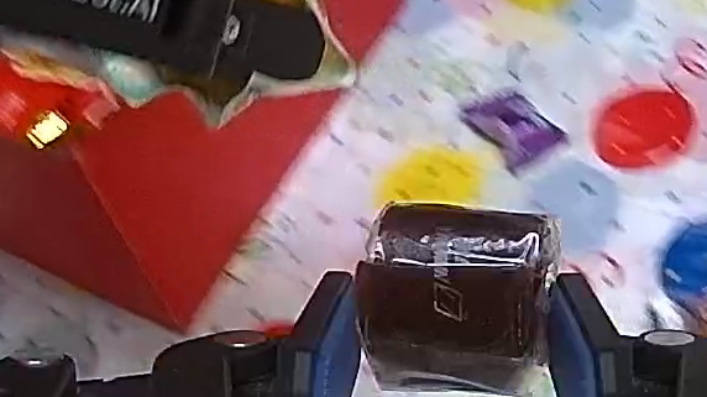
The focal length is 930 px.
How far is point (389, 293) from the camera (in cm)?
13.2
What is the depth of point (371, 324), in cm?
13.3
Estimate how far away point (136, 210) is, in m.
0.290
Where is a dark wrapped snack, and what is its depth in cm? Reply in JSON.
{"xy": [457, 296], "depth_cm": 13.1}
